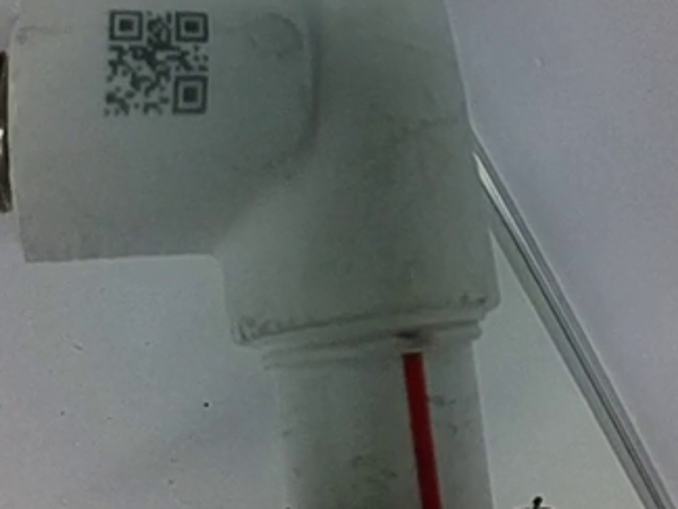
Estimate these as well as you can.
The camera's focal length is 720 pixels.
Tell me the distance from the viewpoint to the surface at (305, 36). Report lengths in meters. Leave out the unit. 0.078
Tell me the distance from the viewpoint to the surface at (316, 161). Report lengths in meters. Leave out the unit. 0.077
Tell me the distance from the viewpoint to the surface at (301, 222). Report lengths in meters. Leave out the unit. 0.077
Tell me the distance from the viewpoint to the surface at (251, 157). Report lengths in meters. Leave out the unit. 0.075
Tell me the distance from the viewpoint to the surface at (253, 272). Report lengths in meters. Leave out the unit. 0.080
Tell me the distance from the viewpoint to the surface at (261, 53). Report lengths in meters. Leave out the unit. 0.074
